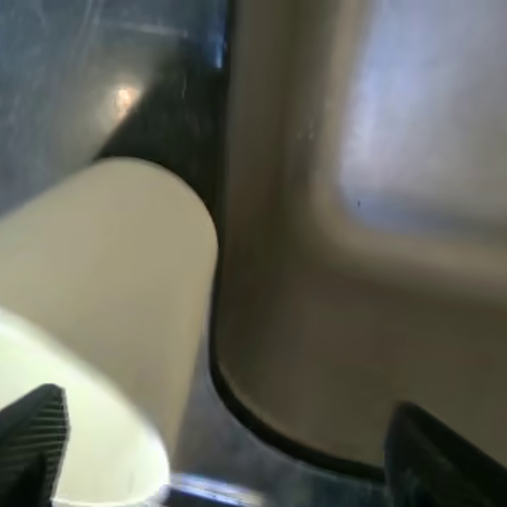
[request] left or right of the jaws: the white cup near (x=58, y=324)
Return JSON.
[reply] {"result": "left"}
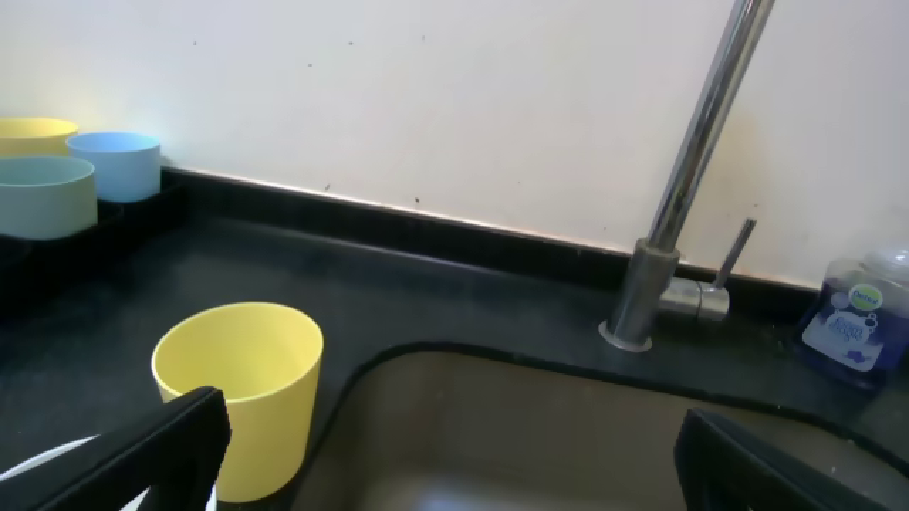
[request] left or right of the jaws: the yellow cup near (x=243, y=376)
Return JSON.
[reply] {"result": "left"}
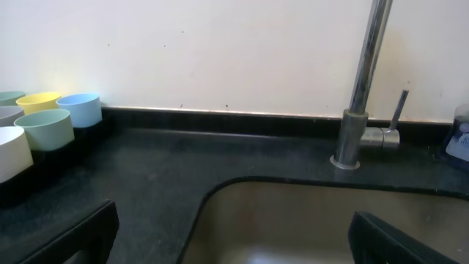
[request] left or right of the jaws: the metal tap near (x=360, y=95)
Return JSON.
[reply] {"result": "right"}
